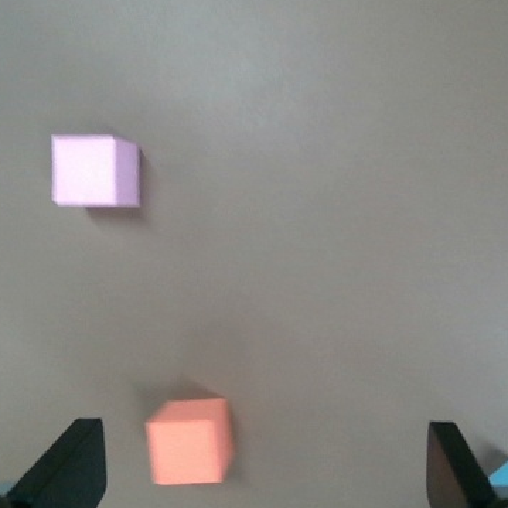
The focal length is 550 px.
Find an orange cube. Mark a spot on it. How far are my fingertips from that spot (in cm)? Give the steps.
Where the fingertips would meet: at (265, 452), depth ≈ 16.4 cm
Orange cube: at (188, 440), depth ≈ 50.7 cm
Forward = object depth - fingertip depth = 50.7 - 16.4 = 34.3 cm
Right of the fingertips ≈ -9.3 cm
Down from the fingertips ≈ 11.9 cm
Distance = √(forward² + right² + down²) = √(34.3² + (-9.3)² + 11.9²) = 37.5 cm
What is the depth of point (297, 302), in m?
0.556
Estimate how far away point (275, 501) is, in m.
0.571
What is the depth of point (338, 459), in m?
0.562
